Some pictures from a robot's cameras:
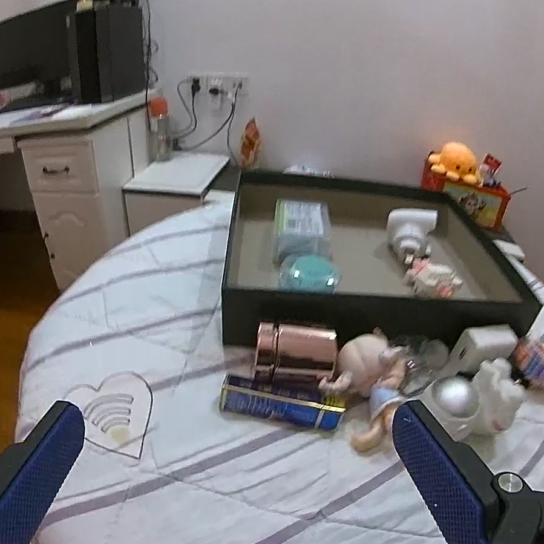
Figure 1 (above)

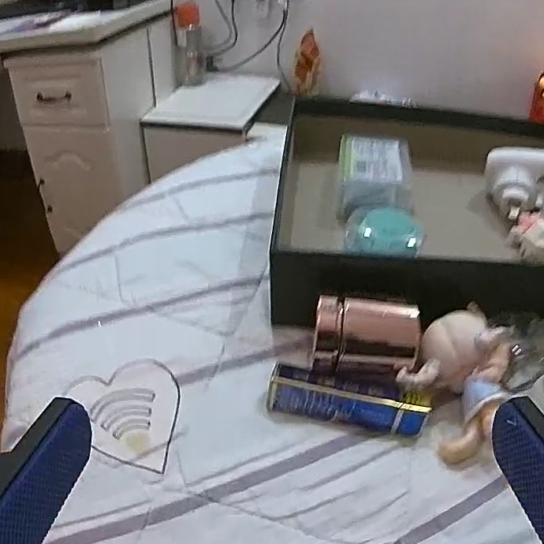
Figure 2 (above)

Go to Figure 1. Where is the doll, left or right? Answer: right
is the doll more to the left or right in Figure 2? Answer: right
